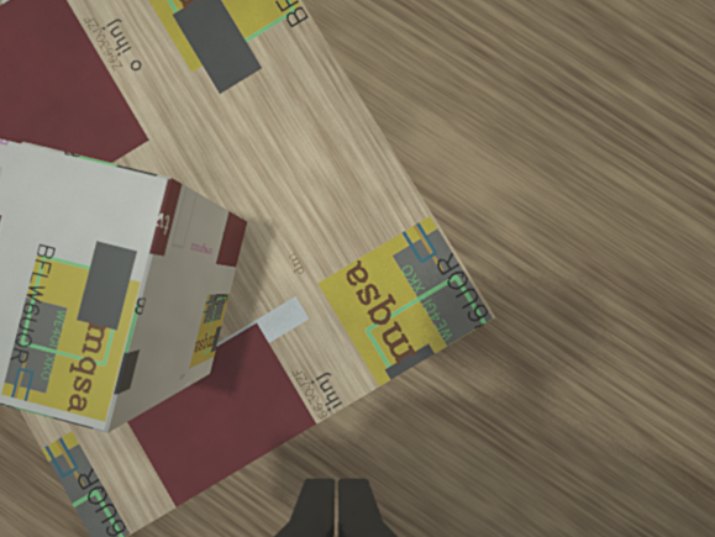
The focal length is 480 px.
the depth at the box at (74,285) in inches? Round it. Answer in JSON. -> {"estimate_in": 5}
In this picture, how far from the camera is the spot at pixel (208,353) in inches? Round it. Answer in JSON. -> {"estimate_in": 8}
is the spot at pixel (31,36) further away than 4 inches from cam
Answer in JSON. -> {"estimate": true}
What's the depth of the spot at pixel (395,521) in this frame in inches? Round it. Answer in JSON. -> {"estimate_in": 9}
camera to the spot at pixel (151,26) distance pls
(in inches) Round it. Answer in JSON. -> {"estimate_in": 9}
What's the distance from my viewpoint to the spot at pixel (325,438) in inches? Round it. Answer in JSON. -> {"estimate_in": 9}
